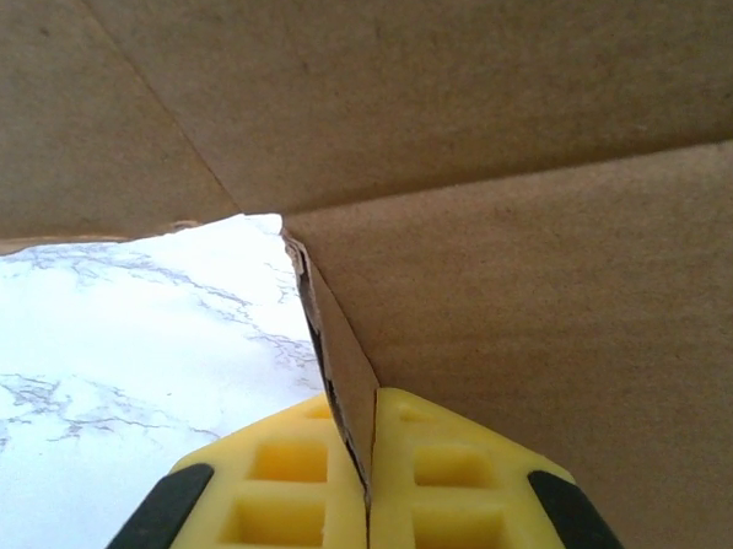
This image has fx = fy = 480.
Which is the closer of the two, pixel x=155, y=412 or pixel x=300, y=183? pixel x=300, y=183
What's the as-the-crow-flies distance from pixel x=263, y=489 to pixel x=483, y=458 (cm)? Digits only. 3.1
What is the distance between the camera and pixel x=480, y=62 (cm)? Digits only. 4.9
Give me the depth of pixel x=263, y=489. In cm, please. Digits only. 6.0
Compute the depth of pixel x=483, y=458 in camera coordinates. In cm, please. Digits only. 6.8
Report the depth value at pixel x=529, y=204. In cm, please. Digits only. 6.2
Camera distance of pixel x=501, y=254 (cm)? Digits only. 6.8
